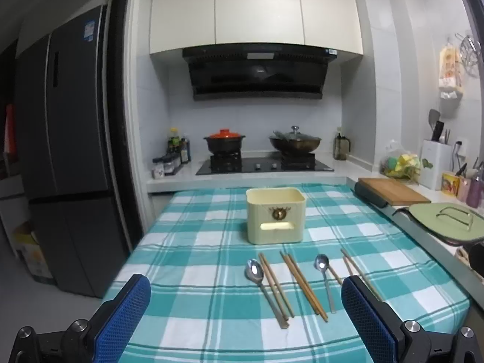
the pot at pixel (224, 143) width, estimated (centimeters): 20
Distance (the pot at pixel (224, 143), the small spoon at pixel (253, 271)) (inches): 36
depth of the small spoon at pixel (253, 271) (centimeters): 50
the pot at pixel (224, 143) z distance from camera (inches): 49
